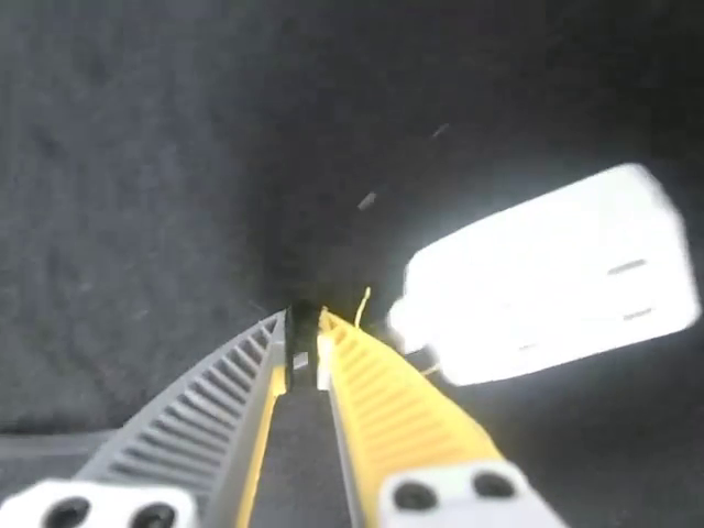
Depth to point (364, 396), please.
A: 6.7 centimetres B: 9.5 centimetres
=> B: 9.5 centimetres
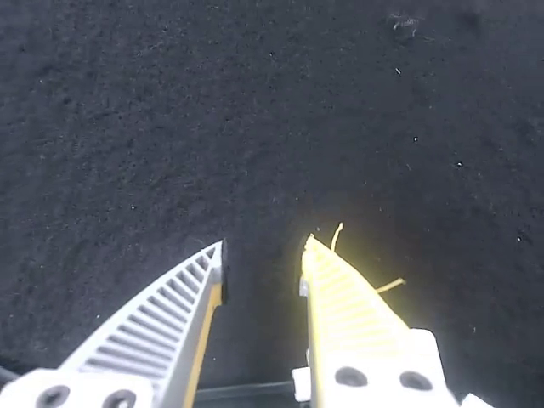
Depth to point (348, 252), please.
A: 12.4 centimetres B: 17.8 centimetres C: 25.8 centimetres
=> B: 17.8 centimetres
